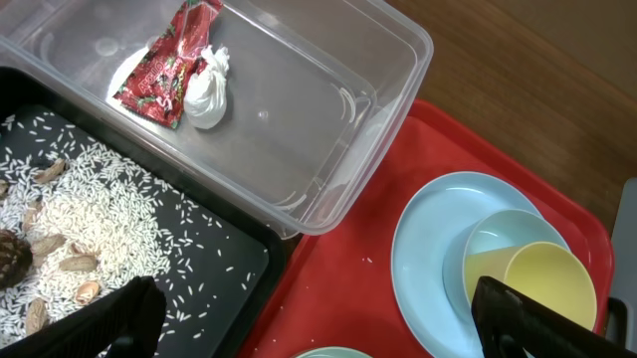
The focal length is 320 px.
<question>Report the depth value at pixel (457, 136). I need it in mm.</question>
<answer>349 millimeters</answer>
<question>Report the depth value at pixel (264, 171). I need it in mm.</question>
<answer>300 millimeters</answer>
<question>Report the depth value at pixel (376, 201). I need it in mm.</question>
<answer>317 millimeters</answer>
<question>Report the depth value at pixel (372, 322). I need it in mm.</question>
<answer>286 millimeters</answer>
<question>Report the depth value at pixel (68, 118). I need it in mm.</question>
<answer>274 millimeters</answer>
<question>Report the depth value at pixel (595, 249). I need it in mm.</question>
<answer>347 millimeters</answer>
